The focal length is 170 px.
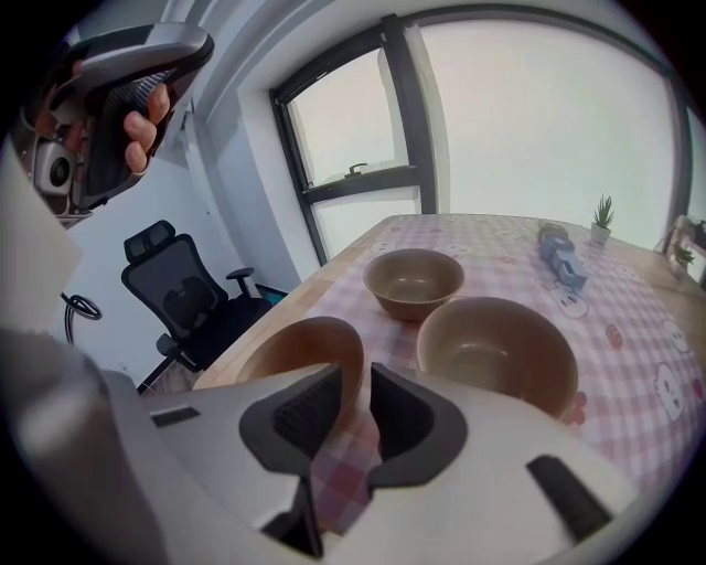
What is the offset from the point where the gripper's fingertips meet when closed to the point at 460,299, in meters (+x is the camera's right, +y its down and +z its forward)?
(0.098, -0.036, 0.024)

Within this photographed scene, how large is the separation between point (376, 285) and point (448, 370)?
12.1 cm

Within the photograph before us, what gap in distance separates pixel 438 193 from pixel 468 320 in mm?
844

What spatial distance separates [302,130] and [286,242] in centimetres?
82.1

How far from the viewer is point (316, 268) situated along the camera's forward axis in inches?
54.98

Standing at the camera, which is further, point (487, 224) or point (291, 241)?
point (291, 241)

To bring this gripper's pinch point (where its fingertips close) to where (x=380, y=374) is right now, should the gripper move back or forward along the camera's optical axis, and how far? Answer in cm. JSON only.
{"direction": "back", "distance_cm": 1.8}

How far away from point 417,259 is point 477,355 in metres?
0.14

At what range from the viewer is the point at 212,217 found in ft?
3.76

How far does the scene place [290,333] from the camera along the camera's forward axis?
0.490 ft

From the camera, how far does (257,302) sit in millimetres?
907

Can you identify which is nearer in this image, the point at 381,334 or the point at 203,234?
the point at 381,334

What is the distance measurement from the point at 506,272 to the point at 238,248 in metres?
1.92

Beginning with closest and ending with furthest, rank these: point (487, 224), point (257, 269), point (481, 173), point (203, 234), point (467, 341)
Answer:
point (467, 341) → point (487, 224) → point (481, 173) → point (203, 234) → point (257, 269)

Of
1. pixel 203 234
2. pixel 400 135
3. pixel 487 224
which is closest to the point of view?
pixel 487 224

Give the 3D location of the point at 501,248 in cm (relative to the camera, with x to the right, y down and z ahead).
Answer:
(29.2, -6.3, 26.8)

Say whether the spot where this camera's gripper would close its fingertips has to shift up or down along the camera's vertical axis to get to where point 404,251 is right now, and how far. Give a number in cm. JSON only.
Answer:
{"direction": "up", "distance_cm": 9.4}

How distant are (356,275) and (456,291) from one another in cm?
18.6

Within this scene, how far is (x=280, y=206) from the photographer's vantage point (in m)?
1.04

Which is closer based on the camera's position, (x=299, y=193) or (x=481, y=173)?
(x=481, y=173)

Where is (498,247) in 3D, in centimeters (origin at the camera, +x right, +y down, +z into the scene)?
(28.8, -6.6, 27.3)

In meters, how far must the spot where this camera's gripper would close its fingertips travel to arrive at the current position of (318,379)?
0.03

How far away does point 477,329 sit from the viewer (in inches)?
4.98

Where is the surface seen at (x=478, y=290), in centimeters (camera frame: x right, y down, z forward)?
(16.3, 1.4, 19.2)

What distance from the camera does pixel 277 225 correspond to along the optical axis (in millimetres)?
1055

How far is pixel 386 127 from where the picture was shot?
2.308 ft

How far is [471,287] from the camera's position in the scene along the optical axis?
20.1cm
